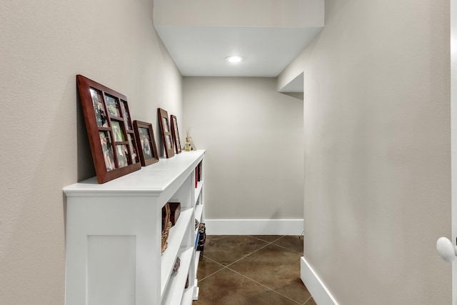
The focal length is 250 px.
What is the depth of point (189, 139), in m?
3.256
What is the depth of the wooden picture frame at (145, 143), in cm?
150.6
